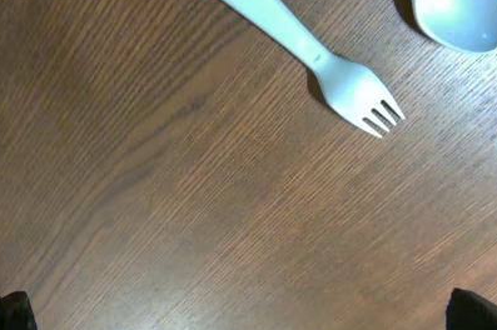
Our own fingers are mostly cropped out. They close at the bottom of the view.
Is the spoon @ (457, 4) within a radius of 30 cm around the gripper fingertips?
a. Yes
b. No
a.

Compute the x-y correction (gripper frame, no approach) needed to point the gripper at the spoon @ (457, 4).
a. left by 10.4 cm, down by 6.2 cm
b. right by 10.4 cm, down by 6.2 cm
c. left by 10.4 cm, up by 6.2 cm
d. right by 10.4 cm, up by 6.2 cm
d.

